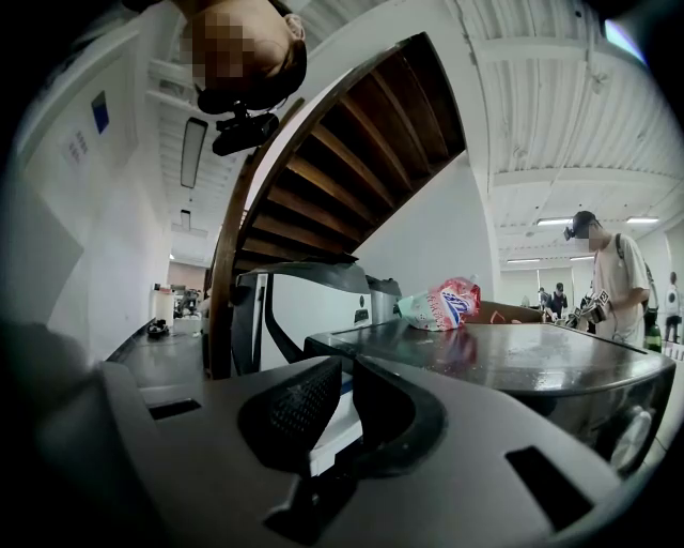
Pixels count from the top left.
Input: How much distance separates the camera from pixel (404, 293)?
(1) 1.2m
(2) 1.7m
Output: 2
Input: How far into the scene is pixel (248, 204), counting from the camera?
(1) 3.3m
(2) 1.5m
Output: 2
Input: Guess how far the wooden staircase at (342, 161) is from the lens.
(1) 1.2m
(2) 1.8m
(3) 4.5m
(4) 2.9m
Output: 1
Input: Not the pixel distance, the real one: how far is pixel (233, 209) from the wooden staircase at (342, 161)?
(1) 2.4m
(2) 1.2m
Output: 2
